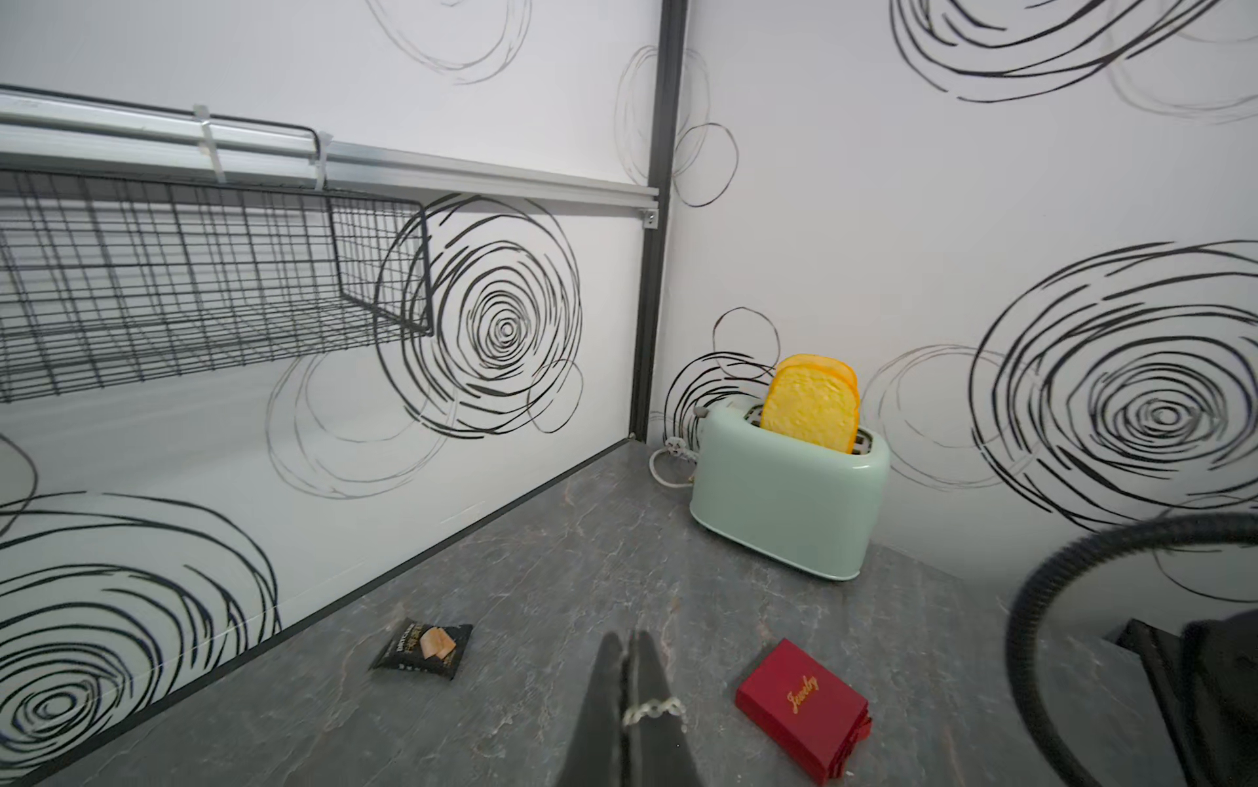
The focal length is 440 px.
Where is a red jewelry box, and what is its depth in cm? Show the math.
Pixel: (810, 711)
Endpoints: (778, 743), (837, 677)
Size in pixels = sqrt((837 - 778)^2 + (743 - 677)^2) = 89 px
True size: about 8.2 cm
Distance = focal length * true size / size in pixels = 440 * 8.2 / 89 = 40.5 cm
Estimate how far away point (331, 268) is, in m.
0.419
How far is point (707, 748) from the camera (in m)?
0.373
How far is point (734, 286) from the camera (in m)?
0.721
